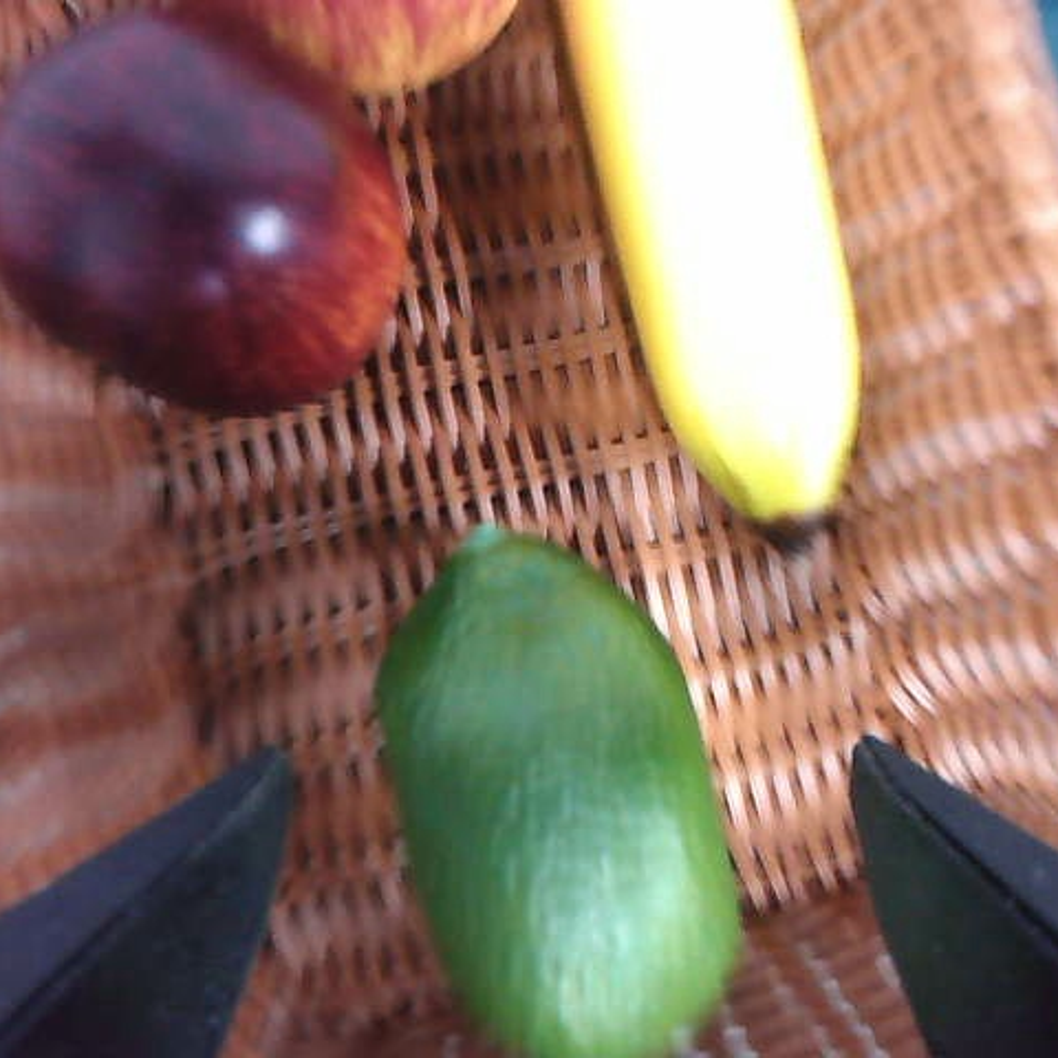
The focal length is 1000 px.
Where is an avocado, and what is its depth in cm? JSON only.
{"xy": [556, 803], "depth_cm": 14.3}
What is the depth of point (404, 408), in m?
0.208
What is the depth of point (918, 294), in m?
0.186
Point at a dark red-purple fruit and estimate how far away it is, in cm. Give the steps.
Location: (190, 210)
Edge pixels: (95, 360), (297, 58)
Apparent size = √((297 - 95)² + (360 - 58)²) = 363 px
True size ≈ 5.8 cm
Depth = focal length · true size / apparent size = 1000 · 5.8 / 363 = 16.0 cm
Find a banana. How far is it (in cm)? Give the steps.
Location: (719, 245)
Edge pixels: (622, 273), (838, 230)
Apparent size = √((838 - 622)² + (273 - 230)²) = 220 px
True size ≈ 4.1 cm
Depth = focal length · true size / apparent size = 1000 · 4.1 / 220 = 18.6 cm
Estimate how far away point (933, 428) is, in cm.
18.7
